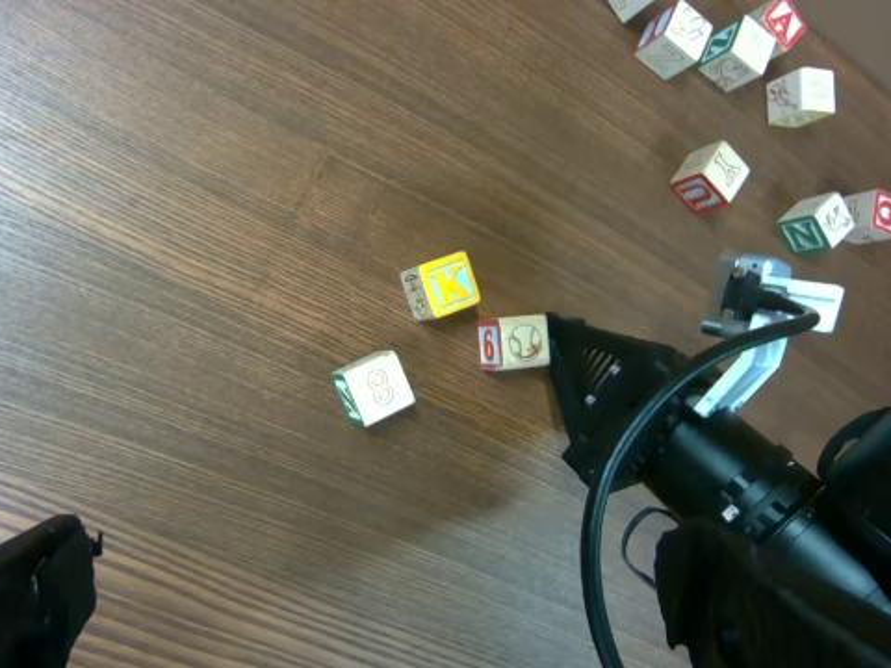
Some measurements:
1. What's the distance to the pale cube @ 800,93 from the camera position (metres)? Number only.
0.412
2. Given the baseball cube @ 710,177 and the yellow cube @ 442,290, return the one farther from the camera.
baseball cube
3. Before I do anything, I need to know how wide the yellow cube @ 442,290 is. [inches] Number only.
1.4
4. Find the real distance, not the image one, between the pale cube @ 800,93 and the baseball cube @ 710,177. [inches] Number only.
4.3
